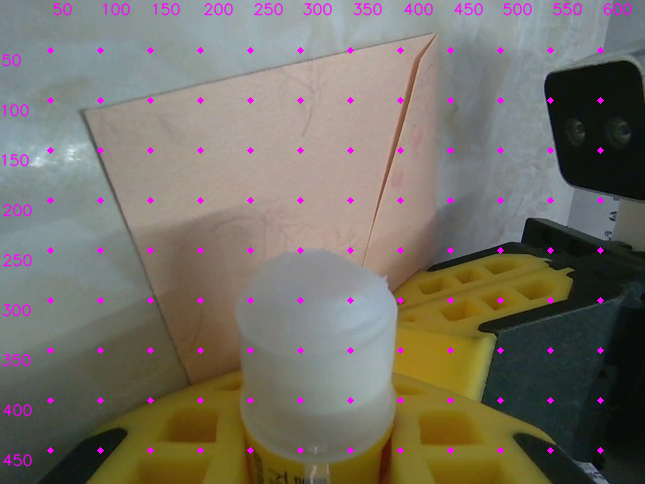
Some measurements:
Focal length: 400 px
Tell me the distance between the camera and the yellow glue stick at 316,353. approx. 0.048 meters
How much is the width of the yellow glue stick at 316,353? approx. 0.021 meters
